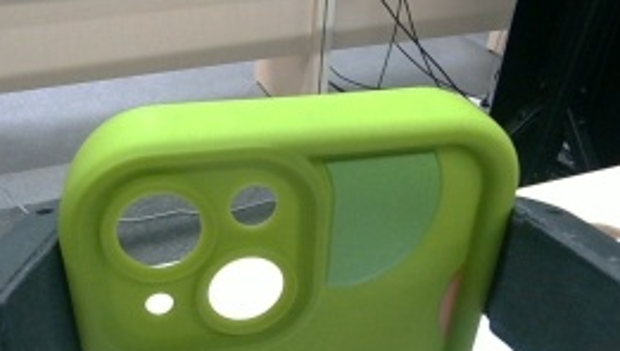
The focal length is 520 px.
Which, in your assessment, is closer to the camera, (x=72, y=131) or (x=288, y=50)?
(x=288, y=50)

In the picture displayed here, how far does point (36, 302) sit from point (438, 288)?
0.068 m

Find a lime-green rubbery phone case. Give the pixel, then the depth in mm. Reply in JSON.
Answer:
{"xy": [288, 295], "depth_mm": 88}

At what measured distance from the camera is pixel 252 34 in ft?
5.043

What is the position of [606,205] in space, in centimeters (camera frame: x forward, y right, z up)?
(49.1, 26.3, -2.7)

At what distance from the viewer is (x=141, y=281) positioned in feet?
0.263

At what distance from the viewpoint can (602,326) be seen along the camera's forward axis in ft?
0.253

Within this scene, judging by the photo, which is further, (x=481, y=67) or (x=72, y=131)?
(x=481, y=67)

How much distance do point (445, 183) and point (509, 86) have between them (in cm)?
142.8

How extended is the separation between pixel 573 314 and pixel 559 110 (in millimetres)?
1455

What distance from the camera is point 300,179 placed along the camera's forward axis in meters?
0.079

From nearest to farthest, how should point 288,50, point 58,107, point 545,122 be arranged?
1. point 545,122
2. point 288,50
3. point 58,107

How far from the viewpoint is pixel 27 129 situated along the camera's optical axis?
186.5 cm

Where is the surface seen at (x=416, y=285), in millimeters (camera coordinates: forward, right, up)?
(95, 19, -20)

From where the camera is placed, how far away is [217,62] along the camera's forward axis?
1.547 metres

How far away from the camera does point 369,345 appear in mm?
97

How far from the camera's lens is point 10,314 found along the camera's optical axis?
0.206ft

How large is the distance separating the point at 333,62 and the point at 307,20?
0.751 metres
